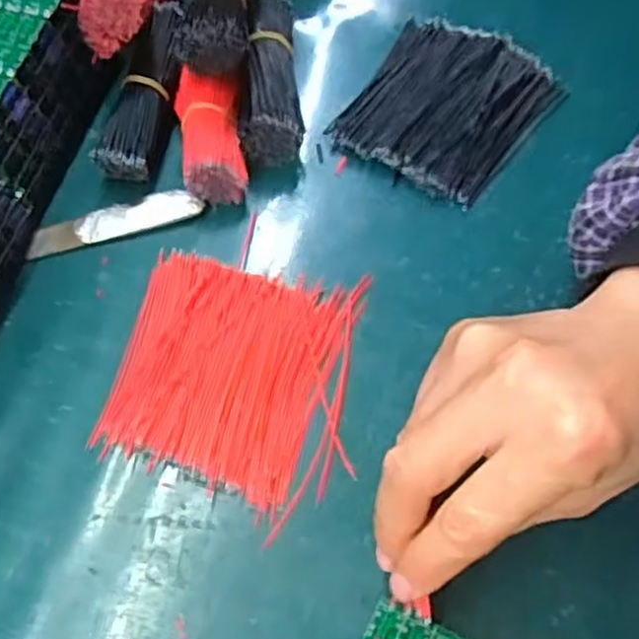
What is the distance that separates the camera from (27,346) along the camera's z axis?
333mm

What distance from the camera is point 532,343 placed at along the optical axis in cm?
24.6

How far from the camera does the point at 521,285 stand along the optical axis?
358 mm

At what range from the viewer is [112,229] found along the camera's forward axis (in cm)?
36.3

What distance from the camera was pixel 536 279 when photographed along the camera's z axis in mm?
360

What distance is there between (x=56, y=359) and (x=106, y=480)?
0.066 metres

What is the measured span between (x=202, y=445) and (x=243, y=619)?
71 mm

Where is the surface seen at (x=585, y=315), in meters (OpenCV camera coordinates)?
(0.090, -0.001, 0.273)

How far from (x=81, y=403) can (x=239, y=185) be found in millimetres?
132

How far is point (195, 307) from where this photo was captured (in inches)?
13.23

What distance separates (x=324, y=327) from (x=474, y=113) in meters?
0.143

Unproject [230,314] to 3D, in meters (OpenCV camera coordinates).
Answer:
(-0.043, -0.002, 0.331)

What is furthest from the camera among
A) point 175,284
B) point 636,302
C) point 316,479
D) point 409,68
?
point 409,68

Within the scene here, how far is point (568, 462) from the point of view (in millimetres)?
225

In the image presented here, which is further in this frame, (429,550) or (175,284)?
(175,284)

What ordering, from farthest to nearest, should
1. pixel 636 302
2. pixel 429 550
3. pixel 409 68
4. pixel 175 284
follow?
pixel 409 68 → pixel 175 284 → pixel 636 302 → pixel 429 550

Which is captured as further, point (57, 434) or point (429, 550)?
point (57, 434)

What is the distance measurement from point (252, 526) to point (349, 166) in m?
0.192

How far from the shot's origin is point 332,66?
0.415 metres

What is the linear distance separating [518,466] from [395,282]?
0.461ft

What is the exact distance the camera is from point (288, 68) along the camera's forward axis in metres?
0.387

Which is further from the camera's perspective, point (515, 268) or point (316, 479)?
point (515, 268)

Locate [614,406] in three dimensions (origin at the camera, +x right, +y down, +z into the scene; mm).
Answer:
(84, 26, 230)
